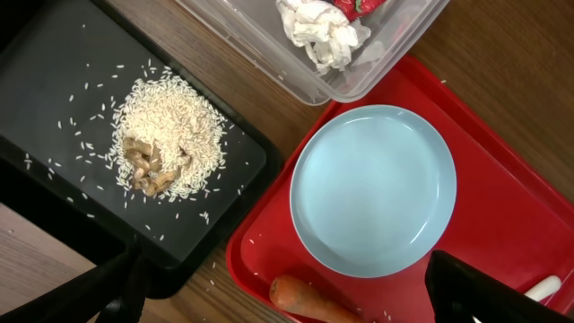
Compute the depth of the carrot near (296,297) in camera coordinates. Use cm. Say it as you would aloud. Answer: twenty-nine centimetres
Is the light blue plate near (373,185) more than 8 centimetres in width? Answer: yes
How far from the carrot near (296,297) is the light blue plate near (373,185), in cm? Say it as you would aloud. Answer: fourteen centimetres
distance camera the light blue plate near (373,185)
Use cm. Say it as you would aloud. Answer: thirty-two centimetres
